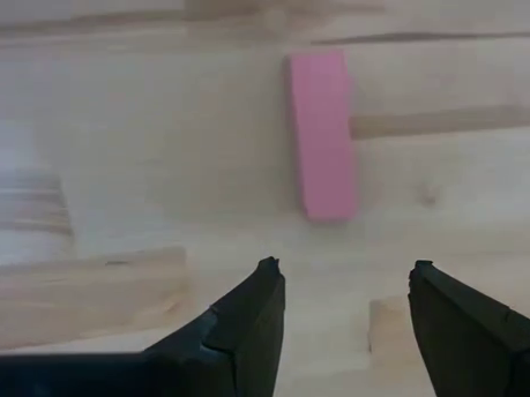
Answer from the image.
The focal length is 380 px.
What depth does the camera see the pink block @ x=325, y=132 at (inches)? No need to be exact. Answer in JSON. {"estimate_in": 7}
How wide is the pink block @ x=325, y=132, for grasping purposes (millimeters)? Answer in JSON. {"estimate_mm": 27}
